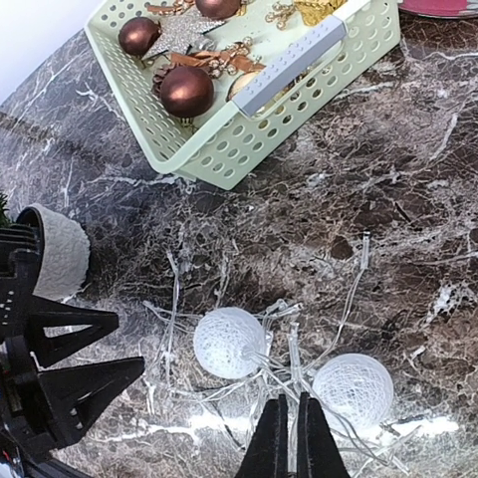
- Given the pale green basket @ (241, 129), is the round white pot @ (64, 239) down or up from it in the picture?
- Down.
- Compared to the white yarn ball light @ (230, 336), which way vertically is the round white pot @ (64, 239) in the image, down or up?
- Up.
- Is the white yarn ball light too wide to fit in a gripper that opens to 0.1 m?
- No.
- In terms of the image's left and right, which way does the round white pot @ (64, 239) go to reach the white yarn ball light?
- Right.
